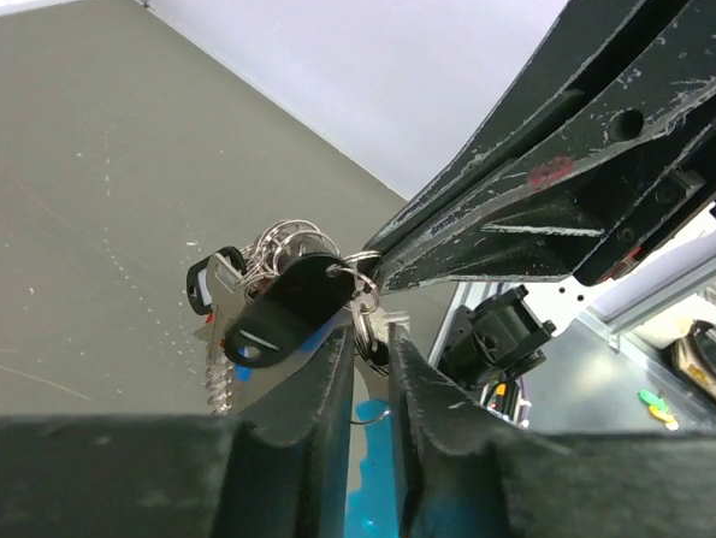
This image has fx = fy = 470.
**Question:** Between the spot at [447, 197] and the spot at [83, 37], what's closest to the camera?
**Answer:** The spot at [447, 197] is closer to the camera.

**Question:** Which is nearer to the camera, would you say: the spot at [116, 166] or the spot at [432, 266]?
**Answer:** The spot at [432, 266], I think.

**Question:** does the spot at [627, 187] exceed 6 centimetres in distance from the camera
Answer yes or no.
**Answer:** Yes

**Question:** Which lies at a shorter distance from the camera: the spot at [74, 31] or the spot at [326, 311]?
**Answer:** Closer: the spot at [326, 311]

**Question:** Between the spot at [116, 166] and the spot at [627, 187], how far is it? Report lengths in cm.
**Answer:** Roughly 56.3 centimetres in a straight line.

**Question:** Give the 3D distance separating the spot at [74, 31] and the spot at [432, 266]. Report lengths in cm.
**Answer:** Roughly 74.4 centimetres in a straight line.

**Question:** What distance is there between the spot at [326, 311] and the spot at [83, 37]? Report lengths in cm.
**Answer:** I get 71.6 centimetres.

